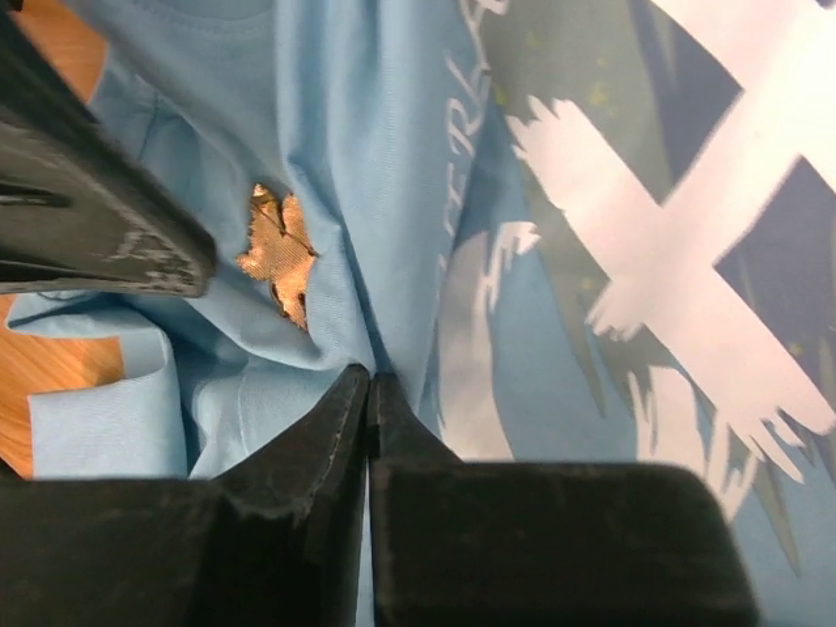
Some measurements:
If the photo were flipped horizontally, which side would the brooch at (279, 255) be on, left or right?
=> right
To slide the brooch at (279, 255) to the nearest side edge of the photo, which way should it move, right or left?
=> left
